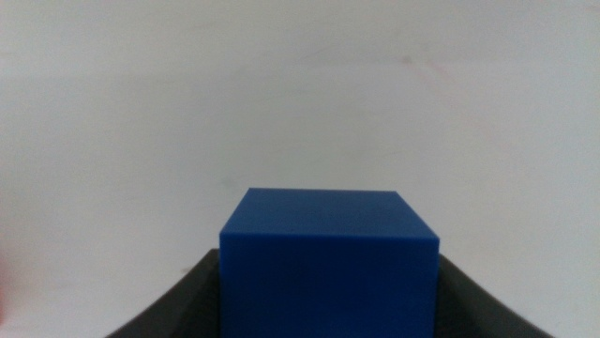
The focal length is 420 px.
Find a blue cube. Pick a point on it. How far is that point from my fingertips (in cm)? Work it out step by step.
Where the fingertips would meet: pixel (323, 281), depth: about 11.9 cm
Blue cube: pixel (330, 256), depth: about 10.8 cm
Forward = object depth - fingertip depth = 10.8 - 11.9 = -1.1 cm
Right of the fingertips: about 0.1 cm
Down from the fingertips: about -0.9 cm
Straight-line distance = sqrt(forward^2 + right^2 + down^2) = sqrt((-1.1)^2 + 0.1^2 + (-0.9)^2) = 1.4 cm
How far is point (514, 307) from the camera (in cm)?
28.2
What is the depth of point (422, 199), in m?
0.28
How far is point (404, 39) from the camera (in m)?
0.27
